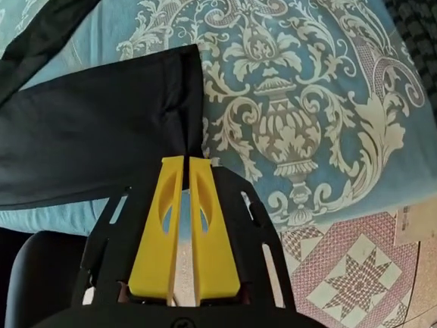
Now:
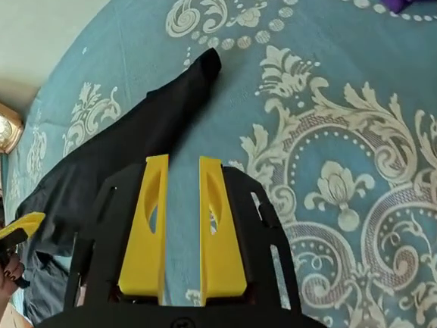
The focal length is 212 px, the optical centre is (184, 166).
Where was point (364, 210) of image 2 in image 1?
out of view
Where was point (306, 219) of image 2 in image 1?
out of view
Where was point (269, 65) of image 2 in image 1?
out of view
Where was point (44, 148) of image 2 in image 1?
[1, 20]
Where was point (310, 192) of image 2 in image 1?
out of view
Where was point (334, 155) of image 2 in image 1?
out of view
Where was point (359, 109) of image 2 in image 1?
out of view
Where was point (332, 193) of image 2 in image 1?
out of view
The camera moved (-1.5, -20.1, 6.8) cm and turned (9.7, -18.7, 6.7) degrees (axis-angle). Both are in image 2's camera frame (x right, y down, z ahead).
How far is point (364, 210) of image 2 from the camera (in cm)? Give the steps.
Same point in image 1: out of view, so can't triangulate
Depth ≈ 10.5 cm
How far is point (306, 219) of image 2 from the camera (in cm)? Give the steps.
Same point in image 1: out of view, so can't triangulate
Depth ≈ 12.7 cm
